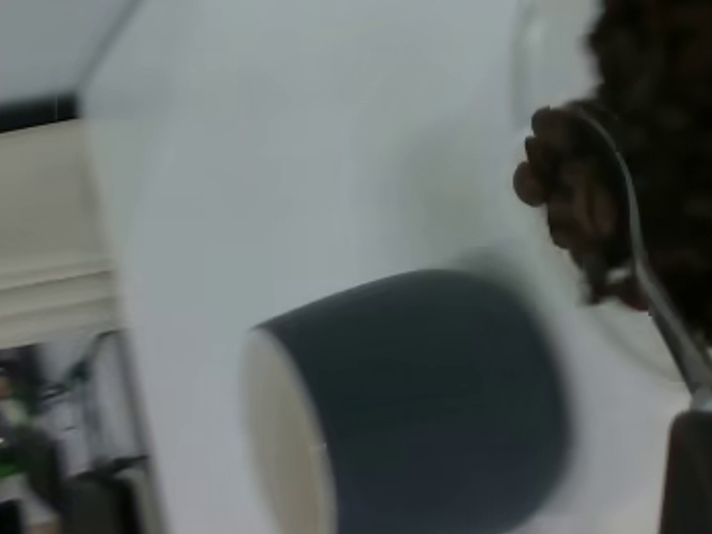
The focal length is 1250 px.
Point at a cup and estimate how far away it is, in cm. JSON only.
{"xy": [409, 430], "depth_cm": 37.8}
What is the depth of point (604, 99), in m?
0.250
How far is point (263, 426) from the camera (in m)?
0.428
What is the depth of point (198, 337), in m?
0.798
